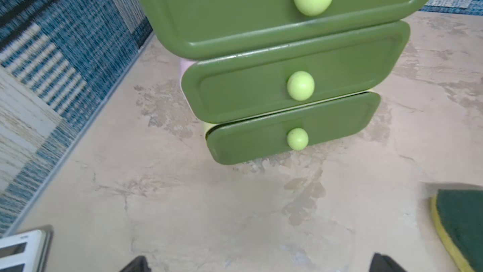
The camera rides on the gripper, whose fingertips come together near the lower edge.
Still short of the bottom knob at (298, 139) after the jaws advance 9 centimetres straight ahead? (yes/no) yes
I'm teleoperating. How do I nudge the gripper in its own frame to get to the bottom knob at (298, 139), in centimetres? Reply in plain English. Measured from the fingertips in the gripper frame, the bottom knob at (298, 139) lies 3.9 centimetres to the right, 2.6 centimetres down and 16.5 centimetres forward.
